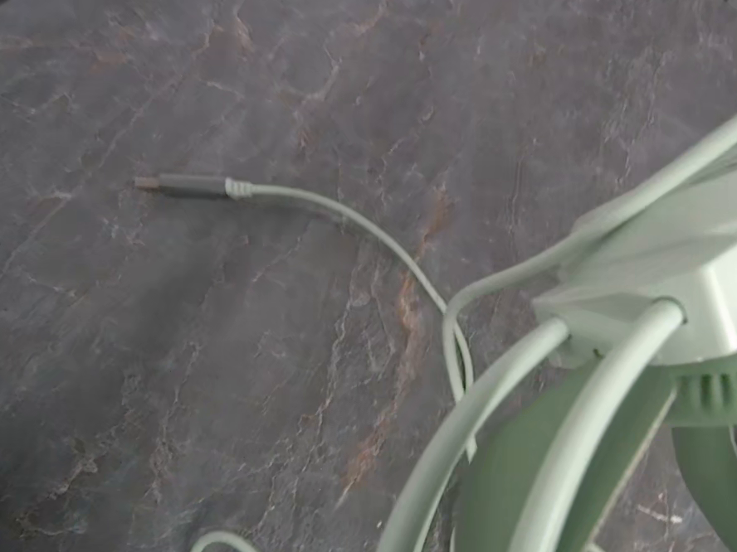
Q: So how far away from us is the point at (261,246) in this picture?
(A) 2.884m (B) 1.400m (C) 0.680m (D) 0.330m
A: D
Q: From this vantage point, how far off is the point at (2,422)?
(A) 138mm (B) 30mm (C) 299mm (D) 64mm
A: C
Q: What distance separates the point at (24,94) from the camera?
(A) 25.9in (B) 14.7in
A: B
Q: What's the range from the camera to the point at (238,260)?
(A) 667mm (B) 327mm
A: B
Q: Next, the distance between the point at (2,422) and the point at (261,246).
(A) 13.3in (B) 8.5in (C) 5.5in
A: C
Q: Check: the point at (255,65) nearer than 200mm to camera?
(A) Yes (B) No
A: B
